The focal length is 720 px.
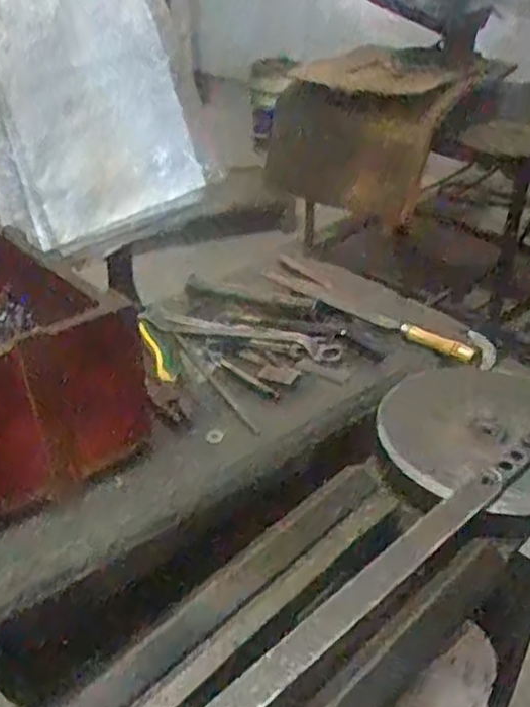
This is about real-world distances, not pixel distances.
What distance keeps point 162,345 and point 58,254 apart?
25.5 centimetres

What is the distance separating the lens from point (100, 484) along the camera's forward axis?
643mm

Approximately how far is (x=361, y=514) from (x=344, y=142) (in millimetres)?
466

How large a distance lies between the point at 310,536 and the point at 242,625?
9.8cm

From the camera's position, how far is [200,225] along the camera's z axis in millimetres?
961

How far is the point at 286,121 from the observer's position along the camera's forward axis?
89.2 cm

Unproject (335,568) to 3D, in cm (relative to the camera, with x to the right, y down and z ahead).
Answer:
(5.7, 17.3, 57.4)

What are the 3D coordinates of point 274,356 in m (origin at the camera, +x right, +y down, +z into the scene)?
(0.010, 0.003, 0.816)

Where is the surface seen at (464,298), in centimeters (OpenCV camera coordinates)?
(27.8, -7.6, 102.0)

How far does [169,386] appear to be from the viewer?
29.65 inches

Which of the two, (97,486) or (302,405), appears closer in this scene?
(97,486)

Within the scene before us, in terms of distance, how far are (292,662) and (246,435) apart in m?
0.299

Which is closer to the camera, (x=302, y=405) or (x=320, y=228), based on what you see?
(x=302, y=405)

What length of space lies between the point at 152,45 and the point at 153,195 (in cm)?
17.4

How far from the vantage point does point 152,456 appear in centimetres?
67.7

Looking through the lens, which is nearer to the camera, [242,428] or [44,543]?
[44,543]

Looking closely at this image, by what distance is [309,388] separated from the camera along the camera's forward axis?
31.00 inches

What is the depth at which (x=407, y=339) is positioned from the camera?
84.7 centimetres

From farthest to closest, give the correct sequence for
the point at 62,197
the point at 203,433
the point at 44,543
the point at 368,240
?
1. the point at 368,240
2. the point at 62,197
3. the point at 203,433
4. the point at 44,543

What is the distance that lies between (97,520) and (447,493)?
0.304 metres

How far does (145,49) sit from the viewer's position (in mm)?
868

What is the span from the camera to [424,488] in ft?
1.987

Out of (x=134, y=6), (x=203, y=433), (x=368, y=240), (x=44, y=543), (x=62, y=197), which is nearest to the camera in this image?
(x=44, y=543)
